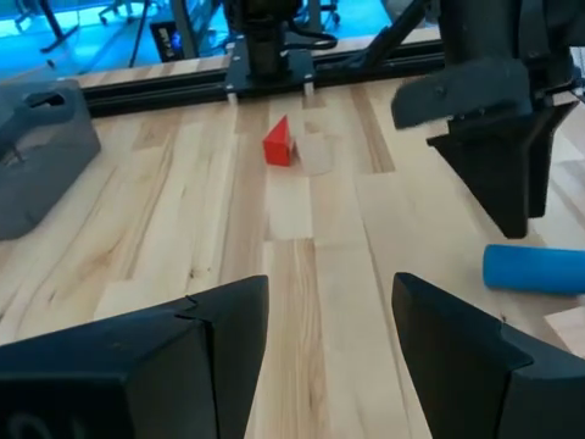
Of the round blue block @ (x=523, y=268) and the wood block @ (x=315, y=153), how many sit further right in the photo than the wood block @ (x=315, y=153): one or none?

one

Which direction, right or left, is a sideways-moving arm going if it passes over the round blue block @ (x=523, y=268) before the wood block @ (x=315, y=153)?

left

Which statement about distance from the camera is false: the round blue block @ (x=523, y=268) is nearer or the wood block @ (x=315, y=153) is nearer?

the wood block is nearer

